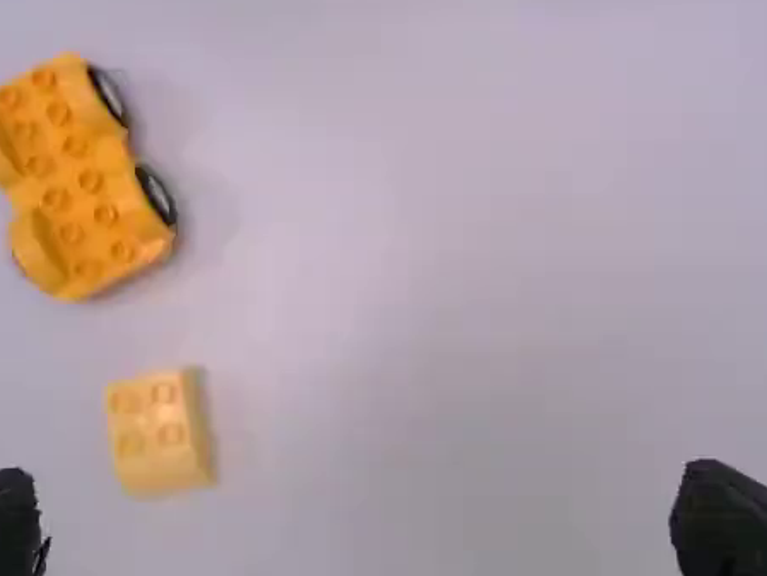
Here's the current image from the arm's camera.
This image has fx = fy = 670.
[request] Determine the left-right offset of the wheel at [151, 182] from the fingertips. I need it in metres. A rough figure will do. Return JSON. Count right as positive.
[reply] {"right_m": -0.08}
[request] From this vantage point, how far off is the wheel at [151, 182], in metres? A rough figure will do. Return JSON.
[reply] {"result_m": 0.27}
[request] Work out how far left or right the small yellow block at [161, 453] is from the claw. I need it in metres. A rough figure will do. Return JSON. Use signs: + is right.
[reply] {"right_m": -0.07}
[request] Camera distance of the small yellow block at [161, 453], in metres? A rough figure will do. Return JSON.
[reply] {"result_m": 0.25}
